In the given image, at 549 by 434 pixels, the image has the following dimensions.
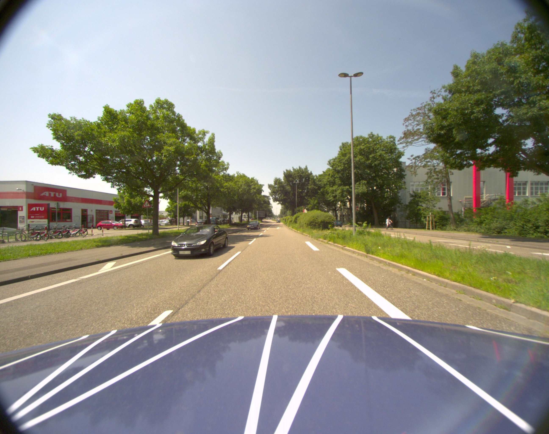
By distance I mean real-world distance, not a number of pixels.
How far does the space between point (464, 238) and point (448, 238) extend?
0.99 metres

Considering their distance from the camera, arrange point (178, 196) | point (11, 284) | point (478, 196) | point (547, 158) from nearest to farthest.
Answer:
point (11, 284), point (547, 158), point (178, 196), point (478, 196)

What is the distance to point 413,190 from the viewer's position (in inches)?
1391

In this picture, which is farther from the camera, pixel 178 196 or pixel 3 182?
pixel 3 182

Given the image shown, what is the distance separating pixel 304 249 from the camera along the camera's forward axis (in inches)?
398

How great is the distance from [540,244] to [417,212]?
2112cm

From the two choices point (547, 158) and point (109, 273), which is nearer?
point (109, 273)

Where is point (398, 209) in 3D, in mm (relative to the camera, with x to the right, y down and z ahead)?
(25463, -1919, 40041)

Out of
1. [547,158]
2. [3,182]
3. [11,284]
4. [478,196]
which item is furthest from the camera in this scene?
[478,196]

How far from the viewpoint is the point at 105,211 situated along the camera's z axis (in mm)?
39440

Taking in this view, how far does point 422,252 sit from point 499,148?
12.5 metres

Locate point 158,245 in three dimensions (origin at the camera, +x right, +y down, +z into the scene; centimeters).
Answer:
(-771, 170, 1265)

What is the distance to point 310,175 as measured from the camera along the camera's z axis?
44936 mm

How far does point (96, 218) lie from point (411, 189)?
208ft

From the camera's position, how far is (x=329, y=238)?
11043 millimetres

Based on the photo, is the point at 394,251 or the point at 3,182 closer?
the point at 394,251

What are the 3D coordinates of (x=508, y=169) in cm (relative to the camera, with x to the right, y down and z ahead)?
(1622, -346, 1346)

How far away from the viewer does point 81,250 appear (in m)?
9.93

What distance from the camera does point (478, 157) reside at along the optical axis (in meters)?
15.1

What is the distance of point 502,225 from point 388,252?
25.3 m

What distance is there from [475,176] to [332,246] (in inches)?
1759

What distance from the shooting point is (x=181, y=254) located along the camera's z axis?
7.82 meters

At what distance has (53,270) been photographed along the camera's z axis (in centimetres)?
670
